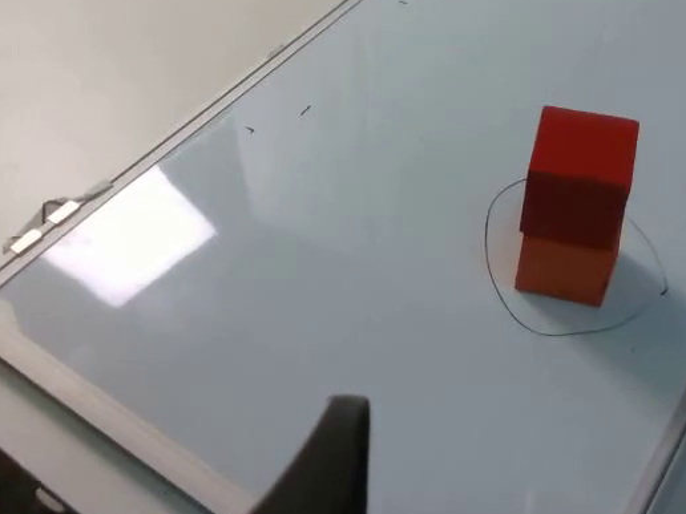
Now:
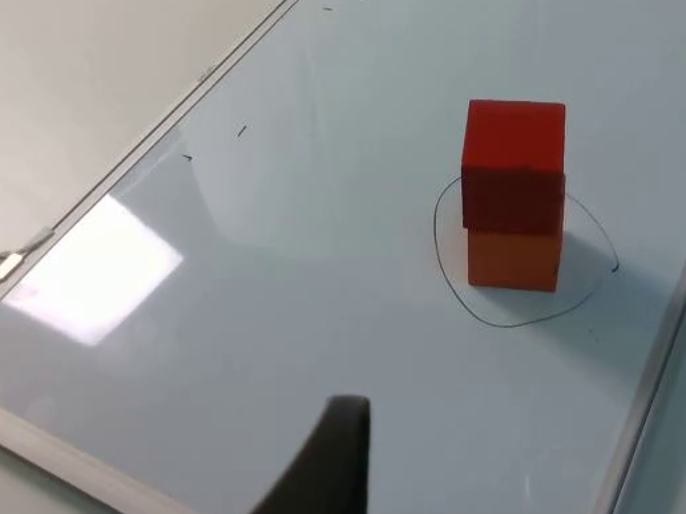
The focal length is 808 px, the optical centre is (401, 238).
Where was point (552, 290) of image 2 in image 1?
[598, 305]
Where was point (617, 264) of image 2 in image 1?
[666, 289]
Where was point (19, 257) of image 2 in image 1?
[75, 204]
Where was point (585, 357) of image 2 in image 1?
[624, 377]
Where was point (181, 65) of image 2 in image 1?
[252, 40]
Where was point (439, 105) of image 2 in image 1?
[502, 110]
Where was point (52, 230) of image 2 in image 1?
[111, 183]
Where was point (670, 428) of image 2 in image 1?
out of view
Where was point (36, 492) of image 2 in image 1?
[69, 435]
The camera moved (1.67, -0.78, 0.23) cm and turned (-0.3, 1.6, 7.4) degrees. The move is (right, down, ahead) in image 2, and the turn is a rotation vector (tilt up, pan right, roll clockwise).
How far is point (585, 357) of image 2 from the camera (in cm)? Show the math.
Same point in image 1: (624, 377)
Lens distortion: small
Without the rotation = (624, 377) rotated by (0.3, -1.6, -7.4) degrees = (615, 343)
Parallax in x = 615 - 585 = 30 px
Pixels from centre = 615 - 401 = 214 px
Depth = (focal length * move right - pixels from centre * move ahead) / parallax = (808 * 1.67 - 214 * 0.23) / 30 = (1349.36 - 49.22) / 30 = 1300.14 / 30 = 43.3 cm
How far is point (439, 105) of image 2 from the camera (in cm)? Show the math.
Same point in image 1: (502, 110)
Lens distortion: small
Without the rotation = (502, 110) rotated by (0.3, -1.6, -7.4) degrees = (462, 96)
Parallax in x = 462 - 439 = 23 px
Pixels from centre = 462 - 401 = 61 px
Depth = (focal length * move right - pixels from centre * move ahead) / parallax = (808 * 1.67 - 61 * 0.23) / 23 = (1349.36 - 14.03) / 23 = 1335.33 / 23 = 58.1 cm
